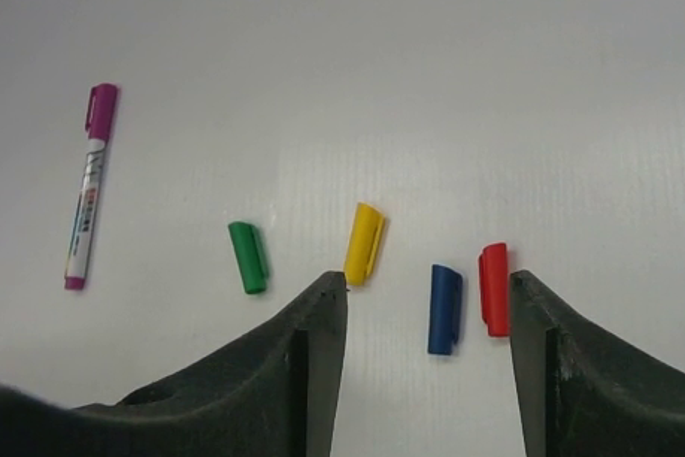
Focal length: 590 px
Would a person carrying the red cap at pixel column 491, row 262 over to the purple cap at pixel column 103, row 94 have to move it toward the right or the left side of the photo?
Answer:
left
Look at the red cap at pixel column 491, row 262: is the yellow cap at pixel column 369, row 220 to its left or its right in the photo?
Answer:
left
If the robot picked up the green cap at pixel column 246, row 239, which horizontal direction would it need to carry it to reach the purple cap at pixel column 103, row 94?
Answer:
left
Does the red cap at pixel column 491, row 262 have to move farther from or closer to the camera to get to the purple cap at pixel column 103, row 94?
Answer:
farther
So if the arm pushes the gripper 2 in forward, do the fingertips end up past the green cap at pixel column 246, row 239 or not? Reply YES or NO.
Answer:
NO.
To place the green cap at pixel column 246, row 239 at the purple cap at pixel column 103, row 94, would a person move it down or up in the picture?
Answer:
up
